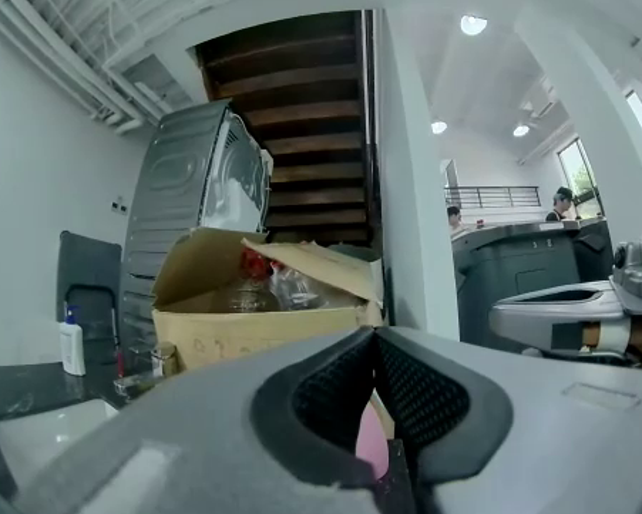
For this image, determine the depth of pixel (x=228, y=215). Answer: 0.926 metres
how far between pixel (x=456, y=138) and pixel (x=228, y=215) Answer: 7.433 metres
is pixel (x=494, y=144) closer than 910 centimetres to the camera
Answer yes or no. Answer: Yes
